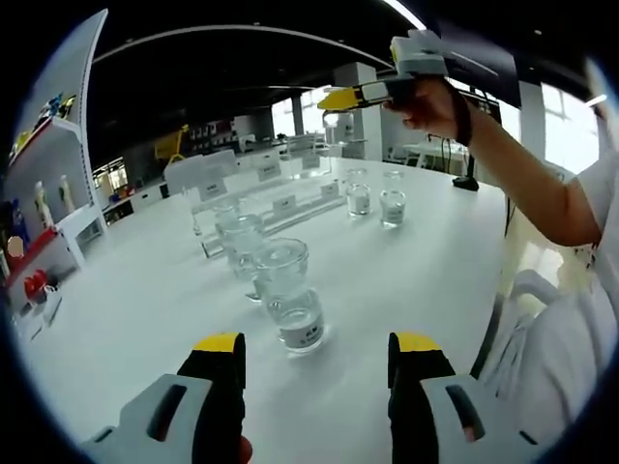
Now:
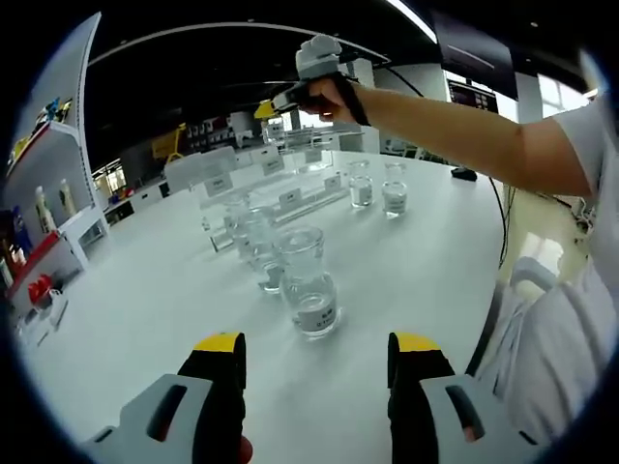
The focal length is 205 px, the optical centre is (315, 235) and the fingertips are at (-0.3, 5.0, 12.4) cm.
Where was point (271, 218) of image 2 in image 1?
[258, 228]
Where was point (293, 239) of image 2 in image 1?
[274, 253]
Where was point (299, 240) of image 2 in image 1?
[280, 254]
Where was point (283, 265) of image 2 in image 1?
[263, 281]
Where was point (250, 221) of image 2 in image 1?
[236, 230]
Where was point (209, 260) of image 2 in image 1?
[199, 266]
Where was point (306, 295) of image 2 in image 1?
[290, 310]
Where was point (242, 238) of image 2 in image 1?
[231, 246]
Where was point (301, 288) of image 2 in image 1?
[284, 304]
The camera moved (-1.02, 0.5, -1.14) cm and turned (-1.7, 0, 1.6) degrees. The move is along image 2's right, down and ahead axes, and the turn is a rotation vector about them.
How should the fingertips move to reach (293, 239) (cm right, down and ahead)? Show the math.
In image 1: (274, 253)
Lens distortion: small
With the camera's turn undone = (274, 253) rotated by (1.7, 0, -1.6) degrees = (275, 248)
Shift in x = 275 - 293 = -18 px
Pixels from centre = 275 - 315 = -40 px
Depth = (focal length * move right - pixels from centre * move ahead) / shift = (205 * (-1.02) - (-40) * (-1.14)) / (-18) = (-209.1 - 45.6) / (-18) = -254.7 / (-18) = 14.1 cm
Right of the camera = (x - centre x) * depth / focal length = (293 - 315) * 14.1 / 205 = -1.5 cm
Down from the camera = (y - centre y) * depth / focal length = (239 - 235) * 14.1 / 205 = 0.3 cm
From the fingertips = (right, down, depth) - fingertips = (-1.5, 0.3, 14.1) - (-0.3, 5.0, 12.4) = (-1.2, -4.7, 1.7) cm
Between the fingers? no
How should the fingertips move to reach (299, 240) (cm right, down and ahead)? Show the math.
In image 1: (280, 254)
Lens distortion: small
With the camera's turn undone = (280, 254) rotated by (1.7, 0, -1.6) degrees = (281, 249)
Shift in x = 281 - 299 = -18 px
Pixels from centre = 281 - 315 = -34 px
Depth = (focal length * move right - pixels from centre * move ahead) / shift = (205 * (-1.02) - (-34) * (-1.14)) / (-18) = (-209.1 - 38.76) / (-18) = -247.86 / (-18) = 13.8 cm
Right of the camera = (x - centre x) * depth / focal length = (299 - 315) * 13.8 / 205 = -1.1 cm
Down from the camera = (y - centre y) * depth / focal length = (240 - 235) * 13.8 / 205 = 0.3 cm
From the fingertips = (right, down, depth) - fingertips = (-1.1, 0.3, 13.8) - (-0.3, 5.0, 12.4) = (-0.8, -4.7, 1.4) cm
Between the fingers? no
